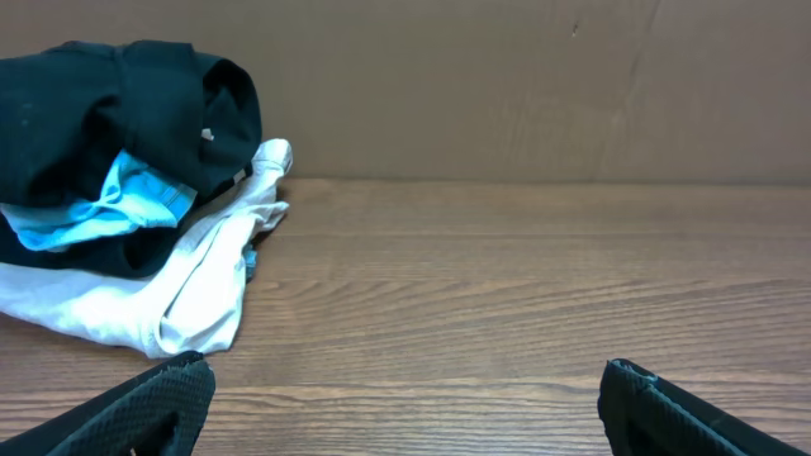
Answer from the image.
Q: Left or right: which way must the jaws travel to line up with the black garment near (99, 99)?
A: left
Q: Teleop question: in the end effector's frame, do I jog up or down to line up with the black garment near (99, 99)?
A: up
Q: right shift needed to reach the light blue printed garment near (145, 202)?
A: no
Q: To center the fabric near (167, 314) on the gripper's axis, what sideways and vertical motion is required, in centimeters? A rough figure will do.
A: left: 18 cm, down: 12 cm
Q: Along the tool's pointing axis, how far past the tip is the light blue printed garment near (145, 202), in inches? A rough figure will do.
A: 9 in
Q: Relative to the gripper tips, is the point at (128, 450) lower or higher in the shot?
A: lower
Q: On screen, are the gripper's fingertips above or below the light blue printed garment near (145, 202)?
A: below
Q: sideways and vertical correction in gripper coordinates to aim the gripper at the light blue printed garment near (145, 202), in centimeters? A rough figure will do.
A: left: 20 cm, down: 5 cm
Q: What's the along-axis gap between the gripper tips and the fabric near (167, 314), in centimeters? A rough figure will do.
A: 18 cm
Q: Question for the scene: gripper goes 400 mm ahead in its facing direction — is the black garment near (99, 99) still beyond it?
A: no
